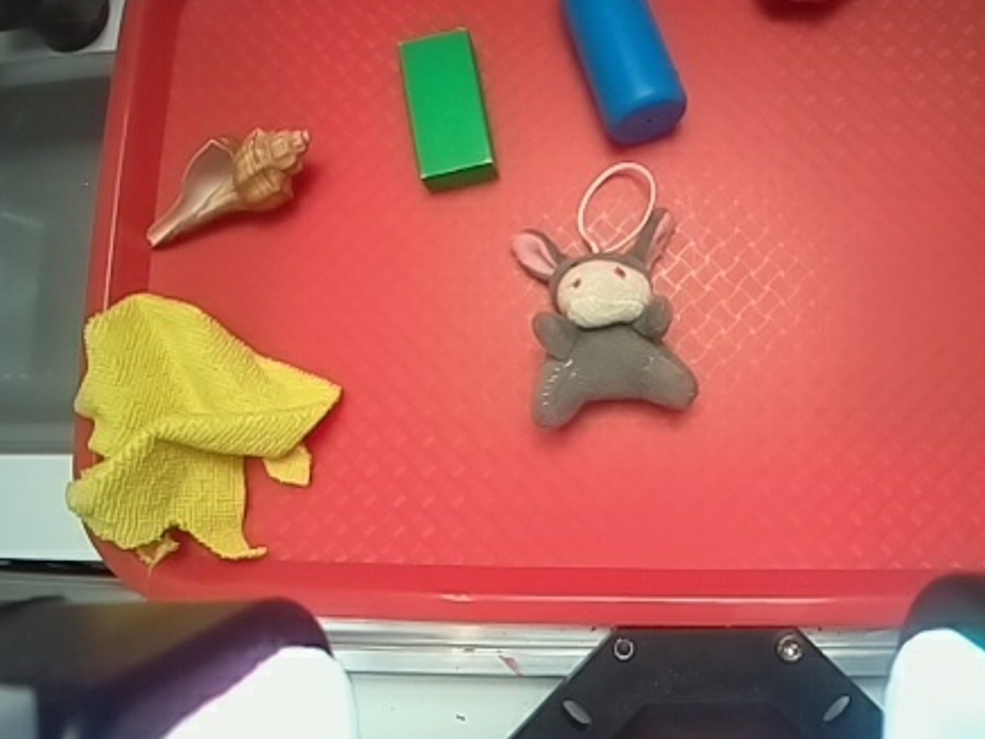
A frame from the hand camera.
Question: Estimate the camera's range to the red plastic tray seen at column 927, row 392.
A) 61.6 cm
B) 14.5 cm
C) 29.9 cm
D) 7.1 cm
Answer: C

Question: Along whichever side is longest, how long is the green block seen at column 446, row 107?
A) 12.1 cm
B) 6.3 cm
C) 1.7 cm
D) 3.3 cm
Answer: B

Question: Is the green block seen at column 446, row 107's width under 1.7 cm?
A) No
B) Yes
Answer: A

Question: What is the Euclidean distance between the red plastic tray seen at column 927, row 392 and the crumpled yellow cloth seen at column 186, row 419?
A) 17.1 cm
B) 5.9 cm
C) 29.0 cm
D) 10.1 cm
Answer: C

